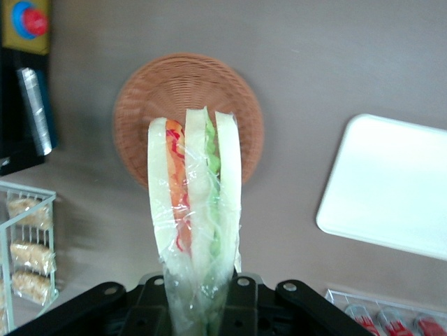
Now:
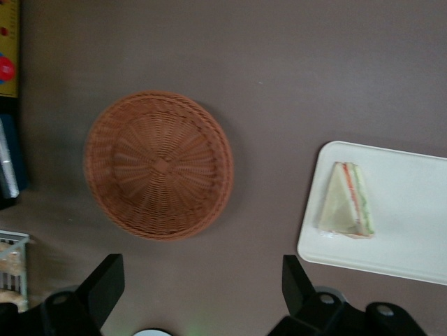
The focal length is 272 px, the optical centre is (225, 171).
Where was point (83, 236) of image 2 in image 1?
[108, 197]
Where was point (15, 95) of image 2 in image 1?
[45, 52]
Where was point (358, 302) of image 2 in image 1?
[370, 274]
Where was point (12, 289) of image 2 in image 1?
[41, 243]
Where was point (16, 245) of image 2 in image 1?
[44, 202]
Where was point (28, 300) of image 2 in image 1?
[55, 254]
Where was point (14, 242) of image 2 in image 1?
[42, 199]
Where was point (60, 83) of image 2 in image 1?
[90, 42]
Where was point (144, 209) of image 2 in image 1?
hidden
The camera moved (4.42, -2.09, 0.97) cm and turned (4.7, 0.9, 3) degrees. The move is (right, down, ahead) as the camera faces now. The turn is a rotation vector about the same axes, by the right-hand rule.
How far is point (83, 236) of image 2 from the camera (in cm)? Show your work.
Match in image 1: (108, 197)
Lens distortion: small
With the camera's turn undone = (108, 197) rotated by (-4.7, -0.9, -3) degrees = (104, 226)
Parallax in x = 104 − 83 = 21 px
Pixels from centre = 104 − 225 = -121 px
Depth = (focal length × move right − pixels from centre × move ahead) / parallax = (272 × 4.42 − (-121) × 0.97) / 21 = (1202.24 − (-117.37)) / 21 = 1319.61 / 21 = 62.8 cm
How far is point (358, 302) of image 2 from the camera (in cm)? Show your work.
Match in image 1: (370, 274)
Lens distortion: small
With the camera's turn undone = (370, 274) rotated by (-4.7, -0.9, -3) degrees = (375, 291)
Parallax in x = 375 − 358 = 17 px
Pixels from centre = 375 − 225 = 150 px
Depth = (focal length × move right − pixels from centre × move ahead) / parallax = (272 × 4.42 − 150 × 0.97) / 17 = (1202.24 − 145.5) / 17 = 1056.74 / 17 = 62.2 cm
